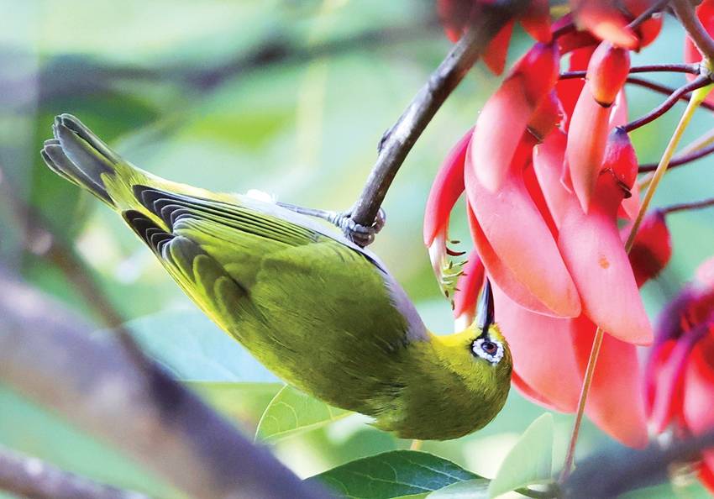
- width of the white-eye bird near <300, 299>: 33 mm
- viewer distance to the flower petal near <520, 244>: 247 mm
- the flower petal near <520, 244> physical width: 13 mm
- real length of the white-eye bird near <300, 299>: 117 mm
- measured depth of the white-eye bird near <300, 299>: 316 mm
